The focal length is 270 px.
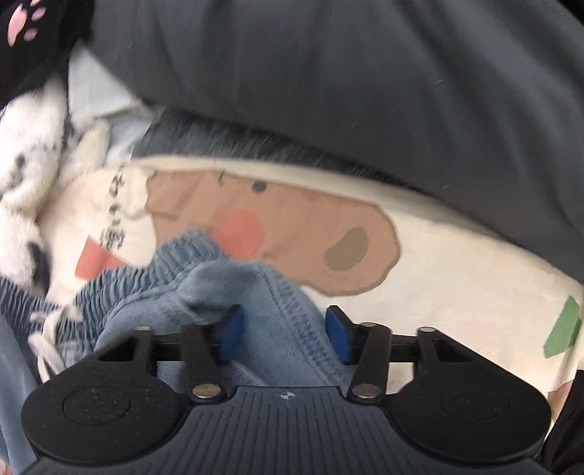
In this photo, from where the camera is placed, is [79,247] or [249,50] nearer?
[249,50]

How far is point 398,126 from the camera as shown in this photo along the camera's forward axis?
0.133 metres

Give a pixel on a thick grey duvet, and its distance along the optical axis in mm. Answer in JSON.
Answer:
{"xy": [365, 91], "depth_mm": 125}

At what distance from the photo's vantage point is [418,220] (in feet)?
0.575

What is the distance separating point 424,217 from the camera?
0.177 meters

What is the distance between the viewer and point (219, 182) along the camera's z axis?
186mm

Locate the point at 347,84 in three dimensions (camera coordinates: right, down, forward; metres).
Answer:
(0.030, -0.086, 0.125)

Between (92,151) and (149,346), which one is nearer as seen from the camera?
(149,346)

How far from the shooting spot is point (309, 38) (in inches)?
4.37

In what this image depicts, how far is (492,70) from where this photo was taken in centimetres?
8.0

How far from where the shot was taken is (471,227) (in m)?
0.171

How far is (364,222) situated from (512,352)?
145mm

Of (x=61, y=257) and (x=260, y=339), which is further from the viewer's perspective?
(x=61, y=257)

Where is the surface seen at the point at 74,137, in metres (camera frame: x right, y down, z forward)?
(-0.242, -0.120, 0.211)

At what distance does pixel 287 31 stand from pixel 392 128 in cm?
7.9

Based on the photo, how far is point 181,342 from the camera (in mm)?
77

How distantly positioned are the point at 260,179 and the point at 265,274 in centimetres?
8.7

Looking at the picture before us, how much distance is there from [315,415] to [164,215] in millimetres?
169
